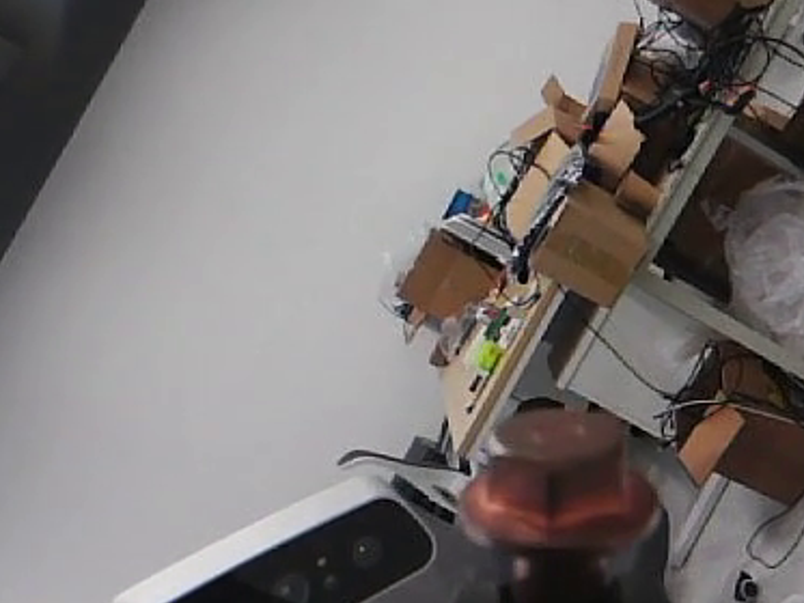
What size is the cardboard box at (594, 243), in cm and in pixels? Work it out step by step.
True span ≈ 21.3 cm
Opposite edges: (568, 288), (618, 205)
Span in pixels = √((618 - 568)² + (288 - 205)²) = 97 px
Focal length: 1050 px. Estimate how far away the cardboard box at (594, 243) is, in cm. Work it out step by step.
Distance = focal length × true span / span in pixels = 1050 × 21.3 / 97 = 230.6 cm
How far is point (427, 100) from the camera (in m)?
3.67
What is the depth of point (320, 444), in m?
3.66
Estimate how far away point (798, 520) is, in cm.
245.4
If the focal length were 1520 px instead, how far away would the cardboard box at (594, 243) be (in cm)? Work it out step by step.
Distance = focal length × true span / span in pixels = 1520 × 21.3 / 97 = 333.8 cm
